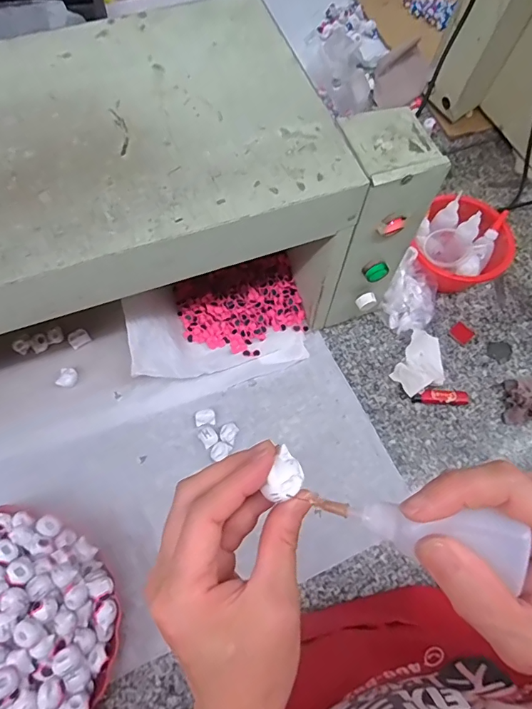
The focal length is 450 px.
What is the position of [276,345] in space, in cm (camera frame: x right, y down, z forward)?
(1.4, -1.2, 62.4)

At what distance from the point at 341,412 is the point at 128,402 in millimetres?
285

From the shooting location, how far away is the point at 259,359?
2.026 ft

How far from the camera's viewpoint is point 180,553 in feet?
0.630

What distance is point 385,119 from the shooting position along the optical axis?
1.381 ft

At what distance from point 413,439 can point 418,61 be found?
772mm

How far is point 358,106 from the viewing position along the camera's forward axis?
808 millimetres

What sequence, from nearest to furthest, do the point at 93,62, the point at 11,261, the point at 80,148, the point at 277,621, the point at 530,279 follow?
the point at 277,621
the point at 11,261
the point at 80,148
the point at 93,62
the point at 530,279

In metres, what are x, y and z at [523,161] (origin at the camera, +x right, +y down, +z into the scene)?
(0.455, -0.341, 0.787)

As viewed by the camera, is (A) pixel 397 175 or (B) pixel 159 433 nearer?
(A) pixel 397 175

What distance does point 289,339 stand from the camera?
0.627 meters

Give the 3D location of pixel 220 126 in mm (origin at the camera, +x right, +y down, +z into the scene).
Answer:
(-41, -207, 404)

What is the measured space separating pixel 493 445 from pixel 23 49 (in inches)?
27.79

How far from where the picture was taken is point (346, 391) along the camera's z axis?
614 mm

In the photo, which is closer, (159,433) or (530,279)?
(159,433)

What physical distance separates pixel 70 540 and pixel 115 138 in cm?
42.5

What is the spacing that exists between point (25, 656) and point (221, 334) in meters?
0.406

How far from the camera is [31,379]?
1.898 feet

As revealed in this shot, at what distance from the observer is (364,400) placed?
611mm

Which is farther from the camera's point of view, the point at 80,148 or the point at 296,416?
the point at 296,416

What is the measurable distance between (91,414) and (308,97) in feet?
1.454

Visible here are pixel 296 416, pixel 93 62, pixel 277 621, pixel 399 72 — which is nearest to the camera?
pixel 277 621

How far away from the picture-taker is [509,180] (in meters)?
0.775
